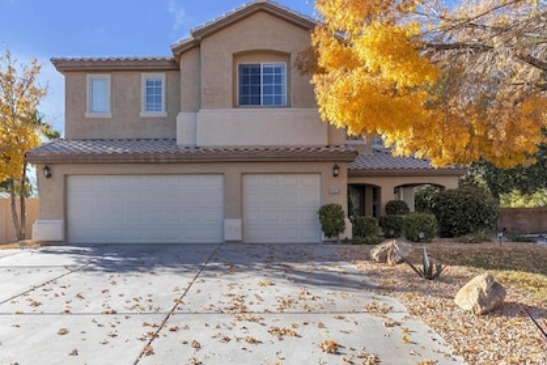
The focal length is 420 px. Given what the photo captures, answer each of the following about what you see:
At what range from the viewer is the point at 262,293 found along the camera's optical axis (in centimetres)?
737

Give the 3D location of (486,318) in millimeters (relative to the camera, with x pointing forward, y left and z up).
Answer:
(5957, -2920, -1886)

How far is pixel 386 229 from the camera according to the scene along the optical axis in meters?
16.0

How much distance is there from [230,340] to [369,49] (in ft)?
22.6

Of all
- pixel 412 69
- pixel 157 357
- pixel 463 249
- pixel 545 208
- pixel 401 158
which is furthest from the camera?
pixel 545 208

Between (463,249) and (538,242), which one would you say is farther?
(538,242)

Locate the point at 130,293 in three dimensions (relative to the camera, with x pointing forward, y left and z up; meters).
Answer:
(7.32, 2.56, -1.99)

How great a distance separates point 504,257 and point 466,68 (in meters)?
4.83

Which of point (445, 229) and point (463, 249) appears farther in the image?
point (445, 229)

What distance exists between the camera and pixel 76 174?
14513 mm

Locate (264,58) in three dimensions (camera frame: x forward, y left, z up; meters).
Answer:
(15.55, 0.34, 4.46)

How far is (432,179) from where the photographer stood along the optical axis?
1778 cm

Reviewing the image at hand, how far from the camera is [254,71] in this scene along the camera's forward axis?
15630 mm

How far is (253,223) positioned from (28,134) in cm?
1040

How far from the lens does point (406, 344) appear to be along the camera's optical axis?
16.5ft

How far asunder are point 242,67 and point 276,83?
1.37 meters

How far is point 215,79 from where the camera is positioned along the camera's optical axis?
600 inches

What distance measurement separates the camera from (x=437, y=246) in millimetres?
13212

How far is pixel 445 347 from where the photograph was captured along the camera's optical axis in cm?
496

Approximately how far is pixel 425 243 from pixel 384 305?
8.32 metres

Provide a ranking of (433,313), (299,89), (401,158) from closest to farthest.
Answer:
(433,313) → (299,89) → (401,158)

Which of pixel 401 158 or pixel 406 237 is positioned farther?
pixel 401 158

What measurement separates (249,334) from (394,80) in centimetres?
678
